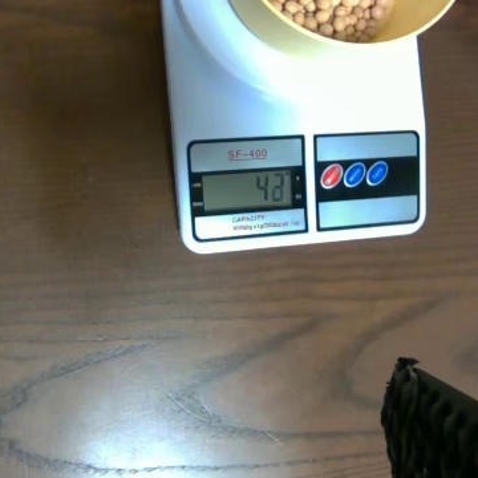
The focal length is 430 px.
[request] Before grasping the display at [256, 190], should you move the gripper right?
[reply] Yep
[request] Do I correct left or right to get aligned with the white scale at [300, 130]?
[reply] Right
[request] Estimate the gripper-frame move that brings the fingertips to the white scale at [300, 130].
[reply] 6.4cm right; 2.0cm up; 17.5cm forward
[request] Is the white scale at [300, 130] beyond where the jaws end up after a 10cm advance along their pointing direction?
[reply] Yep
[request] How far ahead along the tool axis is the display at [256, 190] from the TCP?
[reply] 15.9cm
